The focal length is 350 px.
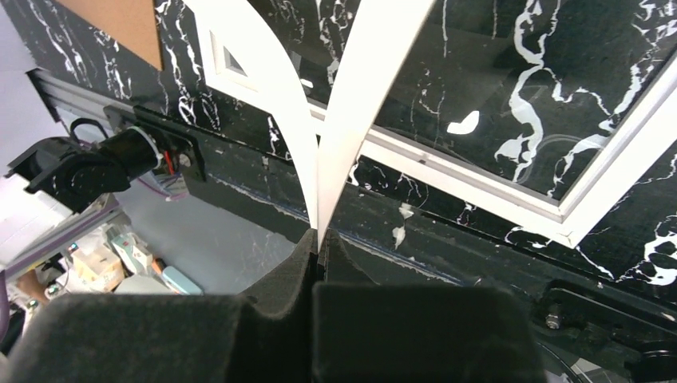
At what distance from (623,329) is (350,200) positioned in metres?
0.24

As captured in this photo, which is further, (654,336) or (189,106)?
(189,106)

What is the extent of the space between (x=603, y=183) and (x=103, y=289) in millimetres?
1140

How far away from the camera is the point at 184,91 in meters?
0.39

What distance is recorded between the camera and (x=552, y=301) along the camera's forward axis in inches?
10.97

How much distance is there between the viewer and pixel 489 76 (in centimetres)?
21.0

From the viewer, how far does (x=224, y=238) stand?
0.55 meters

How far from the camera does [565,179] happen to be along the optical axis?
0.22 m

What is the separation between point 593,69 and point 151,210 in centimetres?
69.9

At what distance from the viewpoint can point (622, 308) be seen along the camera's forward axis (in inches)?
9.81

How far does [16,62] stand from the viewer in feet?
1.86

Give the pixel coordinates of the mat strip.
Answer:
(351, 120)

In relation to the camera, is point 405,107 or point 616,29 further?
point 405,107

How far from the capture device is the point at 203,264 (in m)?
0.68

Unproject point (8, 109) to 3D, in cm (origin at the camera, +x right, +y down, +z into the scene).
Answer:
(-55.9, -14.4, 57.9)

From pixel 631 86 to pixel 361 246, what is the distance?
0.838 feet

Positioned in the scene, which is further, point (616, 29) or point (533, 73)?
point (533, 73)

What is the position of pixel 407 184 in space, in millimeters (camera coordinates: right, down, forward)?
(58, -9, 292)
